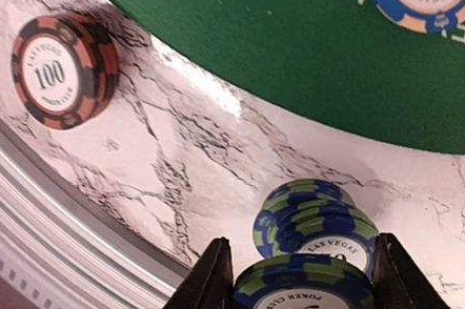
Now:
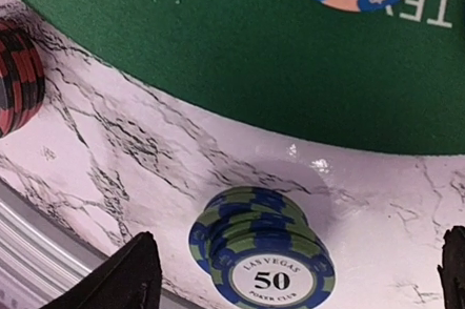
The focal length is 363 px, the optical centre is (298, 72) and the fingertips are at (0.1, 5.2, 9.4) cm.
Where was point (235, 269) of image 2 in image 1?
[300, 251]
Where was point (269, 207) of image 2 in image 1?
[332, 196]
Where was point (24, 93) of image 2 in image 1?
[108, 84]
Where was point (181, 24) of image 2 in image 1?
[270, 32]
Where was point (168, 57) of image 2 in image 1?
[255, 60]
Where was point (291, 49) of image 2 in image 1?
[364, 60]
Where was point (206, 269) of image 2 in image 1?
[265, 254]
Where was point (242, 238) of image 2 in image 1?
[311, 221]
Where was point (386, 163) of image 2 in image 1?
[429, 160]
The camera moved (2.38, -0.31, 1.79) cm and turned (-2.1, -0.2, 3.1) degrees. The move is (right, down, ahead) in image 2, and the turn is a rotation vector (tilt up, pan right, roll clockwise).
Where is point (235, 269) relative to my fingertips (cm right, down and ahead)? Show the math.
In image 1: (300, 251)
Lens distortion: too large to triangulate
Depth ≈ 9.9 cm
Right of the camera ≈ -1.9 cm
Down from the camera ≈ 6.1 cm
Offset = (right, down, depth) − fingertips = (-1.9, 6.1, 9.9) − (0.1, 5.2, 9.4) = (-2.0, 0.9, 0.5) cm
Between the fingers? maybe
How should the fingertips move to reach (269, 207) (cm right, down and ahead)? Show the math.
In image 1: (332, 196)
Lens distortion: small
Without the rotation = (332, 196) rotated by (2.1, 0.2, -3.1) degrees = (339, 179)
Parallax in x = 339 − 269 = 70 px
Pixels from centre = 339 − 298 = 41 px
Depth = (focal length × move right − pixels from centre × move ahead) / parallax = (363 × 2.38 − 41 × 1.79) / 70 = (863.94 − 73.39) / 70 = 790.55 / 70 = 11.3 cm
Right of the camera ≈ -1.0 cm
Down from the camera ≈ 4.4 cm
Offset = (right, down, depth) − fingertips = (-1.0, 4.4, 11.3) − (0.1, 5.2, 9.4) = (-1.1, -0.8, 1.9) cm
Between the fingers? no
